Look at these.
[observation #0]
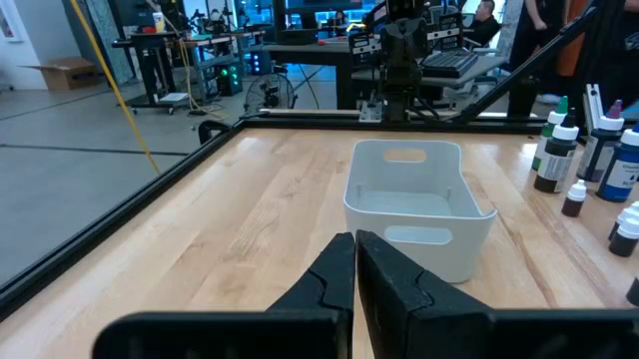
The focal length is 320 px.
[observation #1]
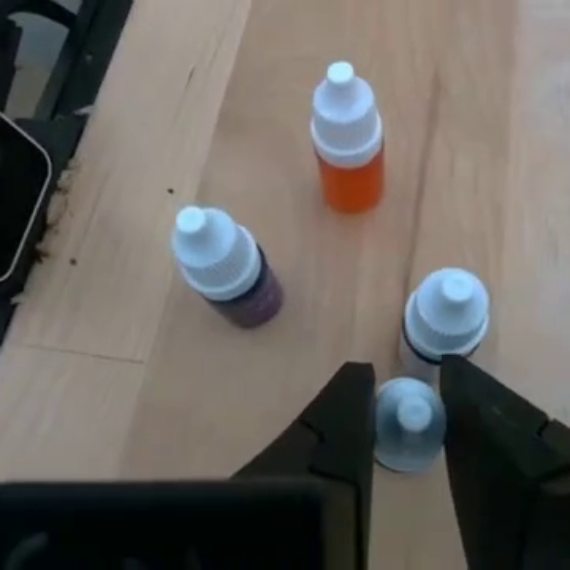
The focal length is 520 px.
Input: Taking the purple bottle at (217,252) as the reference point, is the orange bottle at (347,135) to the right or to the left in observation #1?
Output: right
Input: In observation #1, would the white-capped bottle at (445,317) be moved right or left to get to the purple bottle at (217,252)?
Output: left
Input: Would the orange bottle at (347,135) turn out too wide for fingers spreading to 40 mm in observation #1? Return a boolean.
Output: false
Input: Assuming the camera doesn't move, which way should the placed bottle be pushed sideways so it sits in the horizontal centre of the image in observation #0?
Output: left
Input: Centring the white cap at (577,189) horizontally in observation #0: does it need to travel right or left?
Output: left
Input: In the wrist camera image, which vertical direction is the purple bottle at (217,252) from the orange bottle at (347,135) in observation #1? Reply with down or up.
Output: down
